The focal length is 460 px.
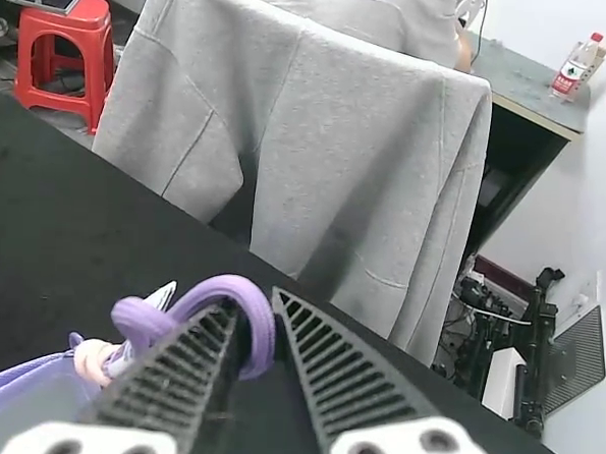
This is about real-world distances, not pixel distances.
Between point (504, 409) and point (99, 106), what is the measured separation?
5.379 feet

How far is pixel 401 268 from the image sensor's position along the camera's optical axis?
0.743 m

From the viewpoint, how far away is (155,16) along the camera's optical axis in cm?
58.4

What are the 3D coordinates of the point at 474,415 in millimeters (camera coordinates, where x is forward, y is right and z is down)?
(494, 179, 198)

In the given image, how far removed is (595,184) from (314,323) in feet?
5.841

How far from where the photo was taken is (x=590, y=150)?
1594 millimetres

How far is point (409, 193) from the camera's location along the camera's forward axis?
2.251ft

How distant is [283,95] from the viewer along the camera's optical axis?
0.608 meters

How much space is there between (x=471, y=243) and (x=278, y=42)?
161.2 cm

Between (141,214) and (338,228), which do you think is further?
(338,228)

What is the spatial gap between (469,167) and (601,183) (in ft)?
3.872

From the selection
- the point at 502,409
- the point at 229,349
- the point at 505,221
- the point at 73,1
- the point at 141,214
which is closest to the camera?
the point at 229,349

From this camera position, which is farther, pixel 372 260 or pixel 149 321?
pixel 372 260

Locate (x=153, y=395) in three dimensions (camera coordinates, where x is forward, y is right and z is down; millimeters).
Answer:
(91, -30, 33)

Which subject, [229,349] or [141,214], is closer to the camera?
[229,349]

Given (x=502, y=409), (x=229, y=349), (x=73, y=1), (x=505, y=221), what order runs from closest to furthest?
(x=229, y=349) < (x=502, y=409) < (x=73, y=1) < (x=505, y=221)

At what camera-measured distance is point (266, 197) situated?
0.702m

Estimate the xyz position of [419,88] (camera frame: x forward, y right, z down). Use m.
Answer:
(0.585, 0.147, -0.176)

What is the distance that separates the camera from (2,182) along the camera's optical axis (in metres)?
0.534

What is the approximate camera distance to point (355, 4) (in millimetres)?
696

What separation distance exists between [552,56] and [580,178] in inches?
17.88

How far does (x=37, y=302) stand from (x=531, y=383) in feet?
4.209

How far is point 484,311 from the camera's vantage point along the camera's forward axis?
168.4cm
